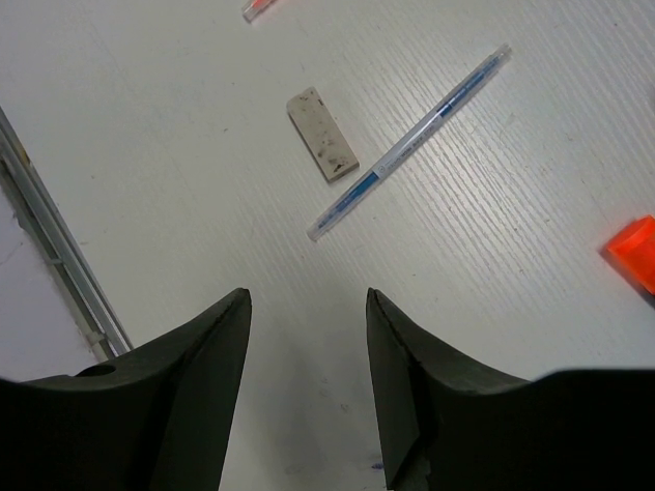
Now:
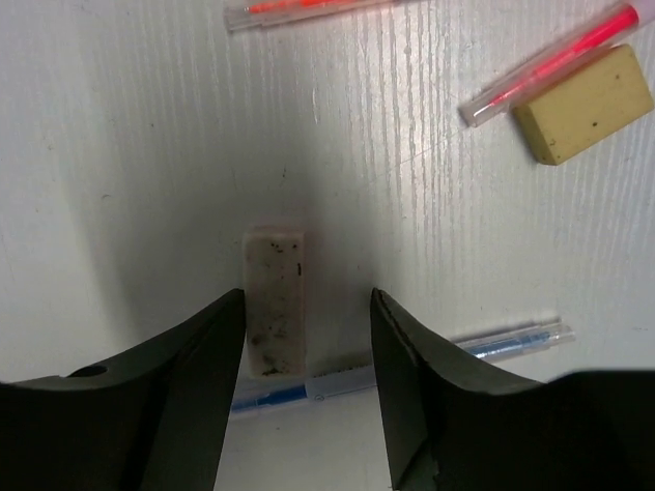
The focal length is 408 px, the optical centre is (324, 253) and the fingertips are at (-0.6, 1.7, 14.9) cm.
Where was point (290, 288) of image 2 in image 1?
[321, 113]
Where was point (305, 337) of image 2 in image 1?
[344, 137]
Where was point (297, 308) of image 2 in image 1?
[331, 122]
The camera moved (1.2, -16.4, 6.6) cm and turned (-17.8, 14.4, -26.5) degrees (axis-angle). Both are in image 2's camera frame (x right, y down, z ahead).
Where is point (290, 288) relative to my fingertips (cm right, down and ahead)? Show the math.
Match in image 1: (321, 113)
Lens distortion: small
Without the rotation = (321, 113) rotated by (17.8, -14.4, 26.5) degrees = (319, -59)
Shift in y = -59 - 288 = -347 px
Pixels from centre = -59 - 253 = -312 px
Depth = (focal length × move down - pixels from centre × move ahead) / shift = (408 × (-16.4) - (-312) × 6.6) / (-347) = (-6691.2 - (-2059.2)) / (-347) = -4632 / (-347) = 13.3 cm
Right of the camera = (x - centre x) × depth / focal length = (290 - 324) × 13.3 / 408 = -1.1 cm
Down from the camera = (y - centre y) × depth / focal length = (288 - 253) × 13.3 / 408 = 1.1 cm
From the fingertips = (right, down, depth) - fingertips = (-1.1, 1.1, 13.3) - (-0.6, 1.7, 14.9) = (-0.5, -0.6, -1.6) cm
Would closing now pinch that exact spot? maybe
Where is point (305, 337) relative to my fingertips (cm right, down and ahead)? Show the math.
Match in image 1: (344, 137)
Lens distortion: small
Without the rotation = (344, 137) rotated by (17.8, -14.4, 26.5) degrees = (329, -14)
Shift in y = -14 - 337 = -351 px
Pixels from centre = -14 - 253 = -267 px
Depth = (focal length × move down - pixels from centre × move ahead) / shift = (408 × (-16.4) - (-267) × 6.6) / (-351) = (-6691.2 - (-1762.2)) / (-351) = -4929 / (-351) = 14.0 cm
Right of the camera = (x - centre x) × depth / focal length = (305 - 324) × 14.0 / 408 = -0.7 cm
Down from the camera = (y - centre y) × depth / focal length = (337 - 253) × 14.0 / 408 = 2.9 cm
From the fingertips = (right, down, depth) - fingertips = (-0.7, 2.9, 14.0) - (-0.6, 1.7, 14.9) = (-0.1, 1.2, -0.9) cm
Would closing now pinch that exact spot? yes
